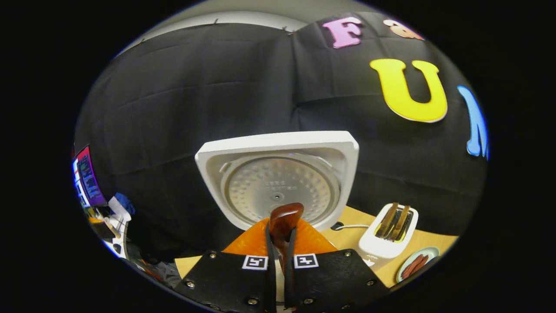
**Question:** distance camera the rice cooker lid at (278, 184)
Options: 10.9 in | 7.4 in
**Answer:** 7.4 in

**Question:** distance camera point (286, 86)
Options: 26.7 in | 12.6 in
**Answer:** 26.7 in

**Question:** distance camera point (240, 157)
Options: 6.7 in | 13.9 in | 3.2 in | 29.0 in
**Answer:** 6.7 in

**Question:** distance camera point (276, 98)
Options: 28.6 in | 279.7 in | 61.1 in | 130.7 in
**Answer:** 28.6 in

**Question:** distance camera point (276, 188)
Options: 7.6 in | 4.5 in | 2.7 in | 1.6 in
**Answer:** 7.6 in

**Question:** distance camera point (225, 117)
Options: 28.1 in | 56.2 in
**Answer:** 28.1 in

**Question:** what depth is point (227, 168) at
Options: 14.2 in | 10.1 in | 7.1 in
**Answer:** 7.1 in

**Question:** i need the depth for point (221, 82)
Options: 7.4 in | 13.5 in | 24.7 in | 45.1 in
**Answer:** 24.7 in

